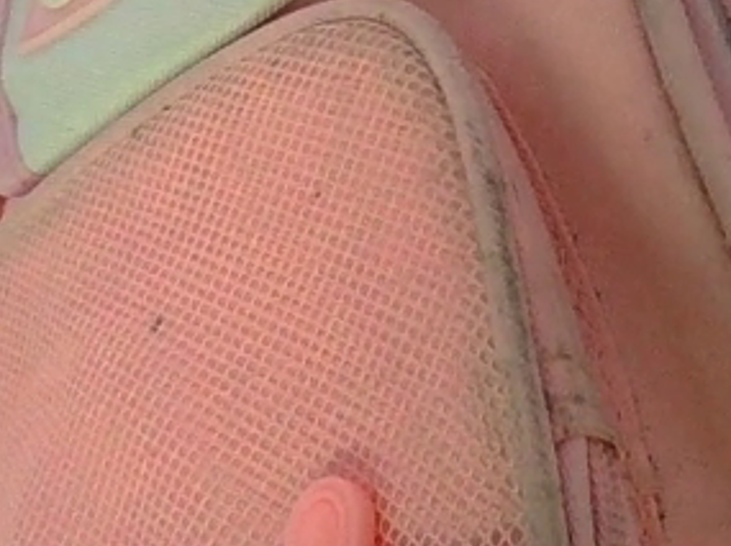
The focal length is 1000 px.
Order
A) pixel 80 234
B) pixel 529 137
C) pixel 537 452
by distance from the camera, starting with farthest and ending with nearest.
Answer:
pixel 80 234 > pixel 529 137 > pixel 537 452

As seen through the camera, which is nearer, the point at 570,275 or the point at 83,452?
the point at 570,275

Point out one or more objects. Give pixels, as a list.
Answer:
- mesh pocket [209,378]

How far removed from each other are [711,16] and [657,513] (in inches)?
2.32

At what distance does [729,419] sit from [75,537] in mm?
108

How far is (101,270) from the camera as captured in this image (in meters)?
0.17

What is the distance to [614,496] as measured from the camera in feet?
0.34

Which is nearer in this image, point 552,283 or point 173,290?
point 552,283

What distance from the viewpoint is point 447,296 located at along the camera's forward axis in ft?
0.39

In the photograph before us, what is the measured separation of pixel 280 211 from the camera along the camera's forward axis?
0.467ft

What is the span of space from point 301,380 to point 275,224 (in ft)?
0.07

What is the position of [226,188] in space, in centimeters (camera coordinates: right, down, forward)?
(-2.0, -1.3, 15.1)

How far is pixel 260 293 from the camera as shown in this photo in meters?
0.14

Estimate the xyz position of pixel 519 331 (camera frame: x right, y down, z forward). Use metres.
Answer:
(0.017, 0.007, 0.110)

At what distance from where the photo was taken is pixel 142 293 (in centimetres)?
16.4

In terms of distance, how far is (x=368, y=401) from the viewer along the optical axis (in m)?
0.12

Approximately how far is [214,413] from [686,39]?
0.271 feet

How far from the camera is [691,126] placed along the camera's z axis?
108 mm
